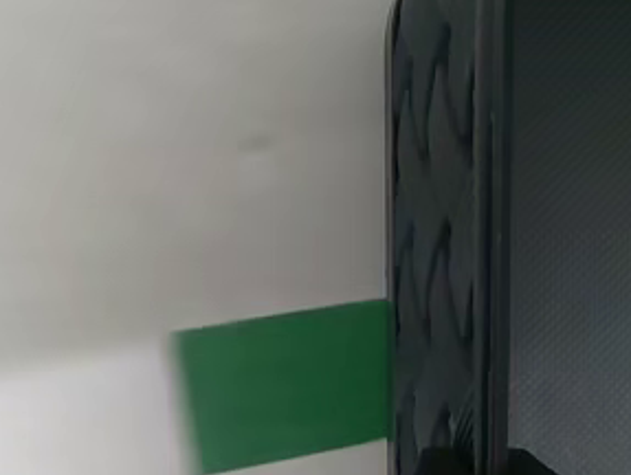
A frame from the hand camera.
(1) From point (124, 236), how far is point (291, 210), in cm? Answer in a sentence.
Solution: In the real scene, point (124, 236) and point (291, 210) are separated by 2.9 centimeters, point to point.
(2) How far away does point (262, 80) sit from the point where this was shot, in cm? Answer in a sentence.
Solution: The range from the camera to point (262, 80) is 15.5 centimeters.
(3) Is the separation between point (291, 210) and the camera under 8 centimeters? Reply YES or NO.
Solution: NO.
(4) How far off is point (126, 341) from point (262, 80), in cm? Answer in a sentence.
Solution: As the crow flies, point (262, 80) to point (126, 341) is 5.1 centimeters.
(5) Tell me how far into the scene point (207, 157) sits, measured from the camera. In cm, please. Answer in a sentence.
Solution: Point (207, 157) has a depth from the camera of 15.4 centimeters.
